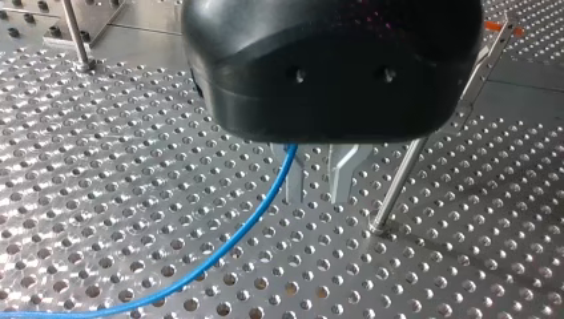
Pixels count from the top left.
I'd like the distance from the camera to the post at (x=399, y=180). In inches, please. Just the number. 10.2
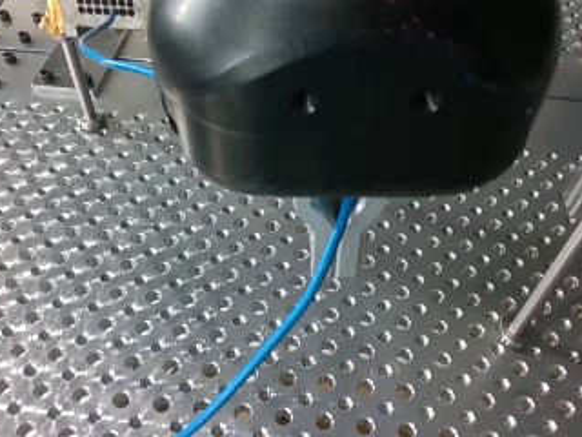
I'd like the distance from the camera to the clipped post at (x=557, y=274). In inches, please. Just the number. 10.0
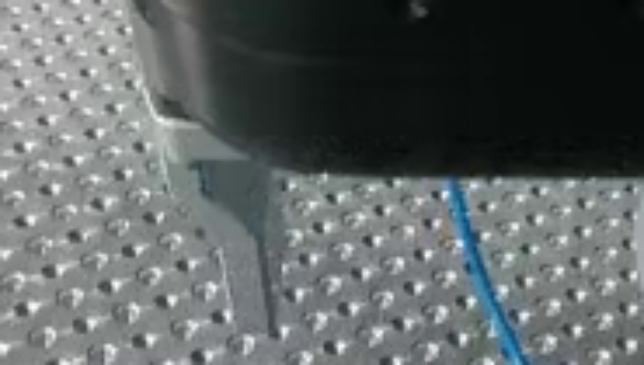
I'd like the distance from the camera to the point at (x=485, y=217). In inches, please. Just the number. 16.7
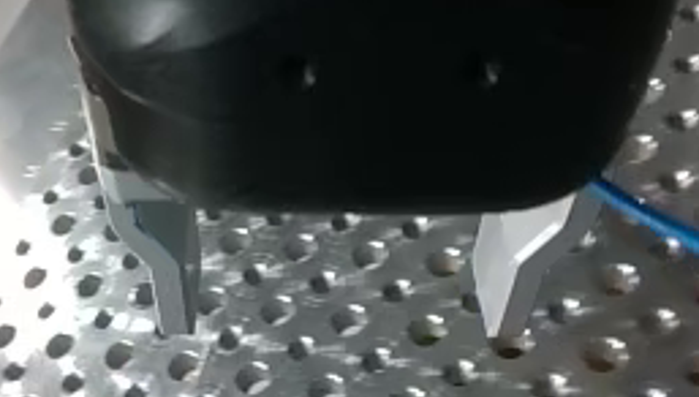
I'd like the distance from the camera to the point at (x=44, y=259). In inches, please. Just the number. 9.5
